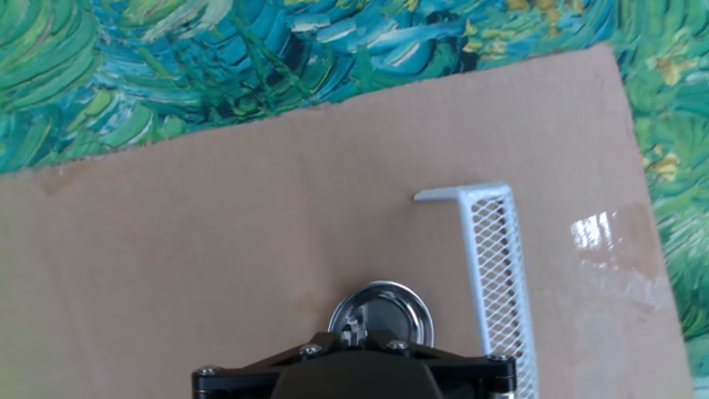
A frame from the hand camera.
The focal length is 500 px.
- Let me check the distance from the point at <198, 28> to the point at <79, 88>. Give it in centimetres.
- About 6.5 centimetres.
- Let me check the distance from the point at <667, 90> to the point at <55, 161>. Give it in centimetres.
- About 36.5 centimetres.
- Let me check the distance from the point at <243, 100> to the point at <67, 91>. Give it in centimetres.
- About 8.3 centimetres.
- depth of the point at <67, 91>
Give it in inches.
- About 9.6 inches.
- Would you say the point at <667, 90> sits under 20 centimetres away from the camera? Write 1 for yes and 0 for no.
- 0
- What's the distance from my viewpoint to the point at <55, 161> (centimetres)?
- About 24.1 centimetres.
